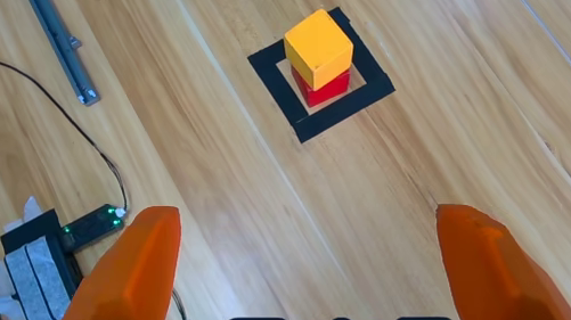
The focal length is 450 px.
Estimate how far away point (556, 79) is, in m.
0.412
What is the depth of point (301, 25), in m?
0.347
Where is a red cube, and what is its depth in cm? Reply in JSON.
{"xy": [339, 84], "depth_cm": 39.8}
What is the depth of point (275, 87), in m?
0.425
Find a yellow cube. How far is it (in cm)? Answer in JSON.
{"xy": [318, 49], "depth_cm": 34.3}
